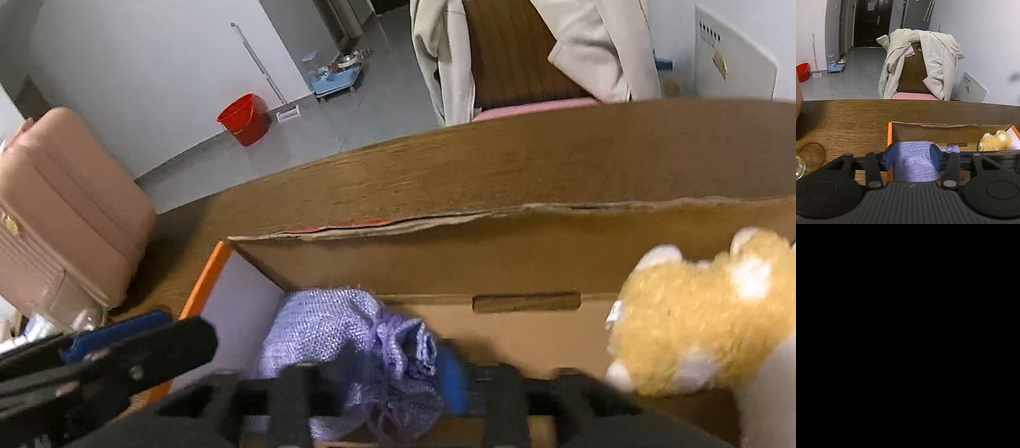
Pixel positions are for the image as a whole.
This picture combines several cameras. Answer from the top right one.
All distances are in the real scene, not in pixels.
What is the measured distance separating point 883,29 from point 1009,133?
14.437ft

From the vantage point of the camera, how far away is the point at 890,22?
3.377m

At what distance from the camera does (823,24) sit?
1.458 meters

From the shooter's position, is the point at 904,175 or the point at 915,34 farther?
the point at 915,34

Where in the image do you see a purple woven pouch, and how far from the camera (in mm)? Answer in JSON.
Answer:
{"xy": [913, 163], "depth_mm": 197}

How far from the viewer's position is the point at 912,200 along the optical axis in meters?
0.047

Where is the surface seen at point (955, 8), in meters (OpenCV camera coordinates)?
(0.639, -1.452, 1.269)

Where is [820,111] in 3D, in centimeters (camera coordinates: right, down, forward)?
(-25.1, -0.2, 30.9)

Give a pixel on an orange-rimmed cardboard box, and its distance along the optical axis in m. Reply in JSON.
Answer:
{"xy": [889, 136], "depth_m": 0.197}

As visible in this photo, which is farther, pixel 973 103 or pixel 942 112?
pixel 973 103

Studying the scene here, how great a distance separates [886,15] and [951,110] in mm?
4251

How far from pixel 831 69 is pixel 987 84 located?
245.8 centimetres

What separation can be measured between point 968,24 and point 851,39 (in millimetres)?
3702

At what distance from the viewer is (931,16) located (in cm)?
207.2

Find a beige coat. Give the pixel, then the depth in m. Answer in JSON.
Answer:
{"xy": [936, 57], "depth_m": 0.809}

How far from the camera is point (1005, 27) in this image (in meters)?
0.641

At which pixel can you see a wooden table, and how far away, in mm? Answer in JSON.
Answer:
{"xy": [848, 117], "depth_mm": 310}

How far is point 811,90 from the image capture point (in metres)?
1.625

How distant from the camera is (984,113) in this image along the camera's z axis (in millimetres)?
414

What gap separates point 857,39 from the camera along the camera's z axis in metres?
3.571

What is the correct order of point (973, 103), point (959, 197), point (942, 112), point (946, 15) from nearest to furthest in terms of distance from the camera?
point (959, 197), point (942, 112), point (973, 103), point (946, 15)
